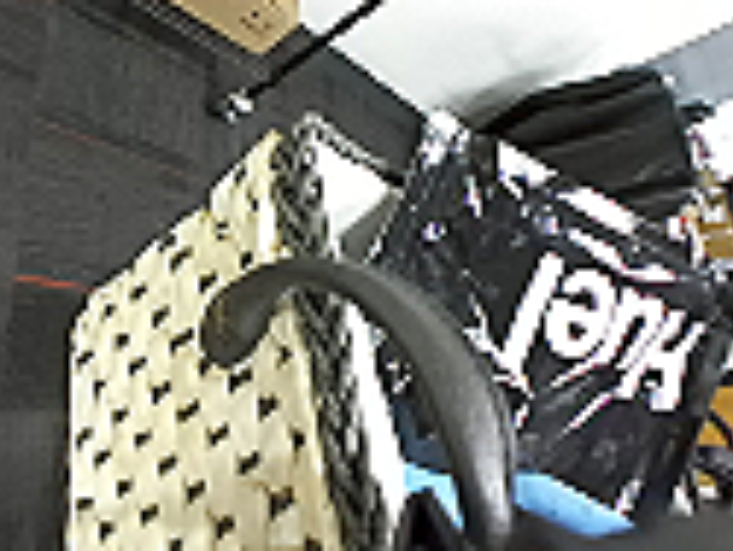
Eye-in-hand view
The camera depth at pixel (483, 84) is 7 feet.
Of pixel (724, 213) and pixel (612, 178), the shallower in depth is pixel (612, 178).
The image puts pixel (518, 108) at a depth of 6 feet.
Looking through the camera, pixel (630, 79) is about 5 feet away.
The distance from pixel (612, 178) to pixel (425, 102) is 3 feet.
